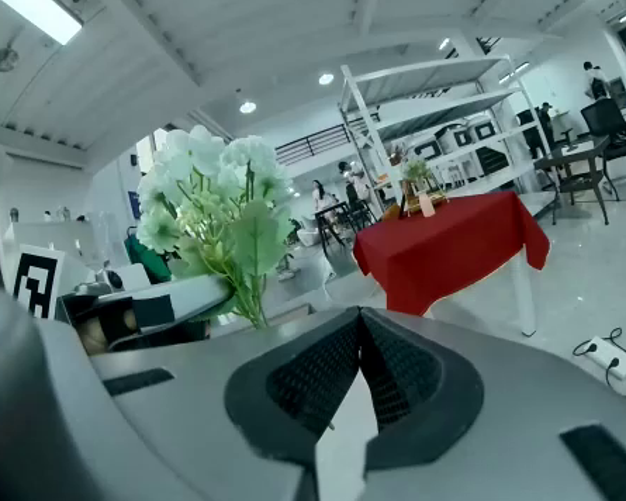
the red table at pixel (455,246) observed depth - 0.65 m
